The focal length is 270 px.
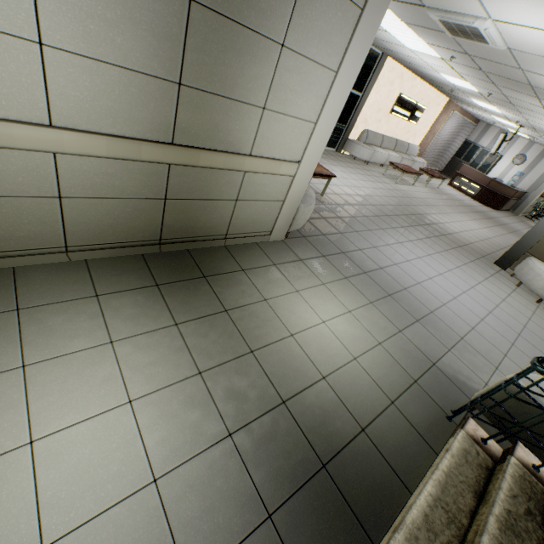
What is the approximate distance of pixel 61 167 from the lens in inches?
78.7

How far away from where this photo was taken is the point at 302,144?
3.13 metres

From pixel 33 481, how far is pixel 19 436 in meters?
0.26

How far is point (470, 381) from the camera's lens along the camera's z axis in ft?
10.5

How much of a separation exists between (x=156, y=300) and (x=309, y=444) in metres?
1.75

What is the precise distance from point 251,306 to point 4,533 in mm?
2079

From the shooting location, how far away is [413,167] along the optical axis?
1343cm

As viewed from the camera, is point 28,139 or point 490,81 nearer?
point 28,139

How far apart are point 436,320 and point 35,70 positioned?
482cm

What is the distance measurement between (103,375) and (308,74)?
309cm

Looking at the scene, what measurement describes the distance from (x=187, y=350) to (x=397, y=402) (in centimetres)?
201

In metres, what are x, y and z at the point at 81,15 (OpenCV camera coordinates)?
(-1.10, -1.48, 1.57)

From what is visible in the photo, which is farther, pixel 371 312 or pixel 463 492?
pixel 371 312

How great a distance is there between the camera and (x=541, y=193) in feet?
48.3

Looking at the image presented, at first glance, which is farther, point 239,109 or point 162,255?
point 162,255

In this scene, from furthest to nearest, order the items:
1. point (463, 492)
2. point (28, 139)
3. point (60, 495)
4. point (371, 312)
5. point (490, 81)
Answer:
point (490, 81), point (371, 312), point (463, 492), point (28, 139), point (60, 495)

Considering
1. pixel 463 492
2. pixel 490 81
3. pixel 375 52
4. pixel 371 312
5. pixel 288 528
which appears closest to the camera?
pixel 288 528

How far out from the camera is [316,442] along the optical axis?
204 cm

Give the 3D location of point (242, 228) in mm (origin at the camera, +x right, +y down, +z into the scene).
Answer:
(-379, -566, 3520)

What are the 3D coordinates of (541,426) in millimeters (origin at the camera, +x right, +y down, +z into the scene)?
(2306, 1318, 2324)

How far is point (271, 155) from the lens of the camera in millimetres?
2990

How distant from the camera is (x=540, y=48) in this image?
3.63 metres

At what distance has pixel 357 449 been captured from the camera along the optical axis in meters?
2.11
